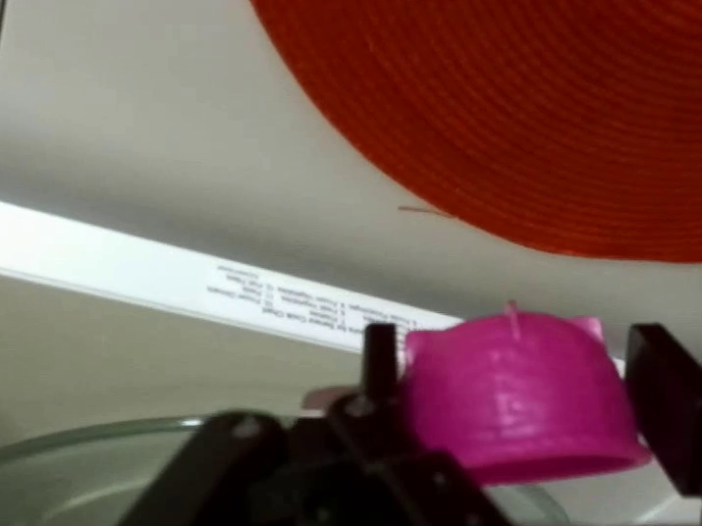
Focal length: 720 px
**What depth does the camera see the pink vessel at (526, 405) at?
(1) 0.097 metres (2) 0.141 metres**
2

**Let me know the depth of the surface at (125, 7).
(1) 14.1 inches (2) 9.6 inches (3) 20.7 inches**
2

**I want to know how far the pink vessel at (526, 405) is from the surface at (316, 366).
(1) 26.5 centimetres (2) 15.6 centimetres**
2

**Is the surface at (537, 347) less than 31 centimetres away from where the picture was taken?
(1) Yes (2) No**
1

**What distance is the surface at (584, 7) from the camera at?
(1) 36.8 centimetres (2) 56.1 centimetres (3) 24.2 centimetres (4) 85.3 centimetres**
3

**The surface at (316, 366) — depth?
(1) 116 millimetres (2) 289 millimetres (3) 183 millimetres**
2

